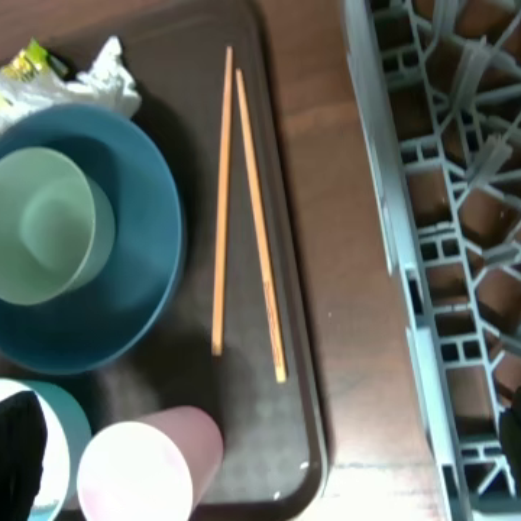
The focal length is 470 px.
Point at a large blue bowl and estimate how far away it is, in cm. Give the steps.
Location: (65, 335)
Edges: (60, 107), (79, 371)
Size in the image = √((79 - 60)² + (371 - 107)²) = 265 px
Actual size ≈ 19.8 cm
Distance = focal length × actual size / size in the image = 470 × 19.8 / 265 = 35.1 cm
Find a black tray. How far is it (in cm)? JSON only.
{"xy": [170, 375], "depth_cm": 36.7}
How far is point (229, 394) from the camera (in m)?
0.35
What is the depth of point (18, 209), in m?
0.39
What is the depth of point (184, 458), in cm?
27.6
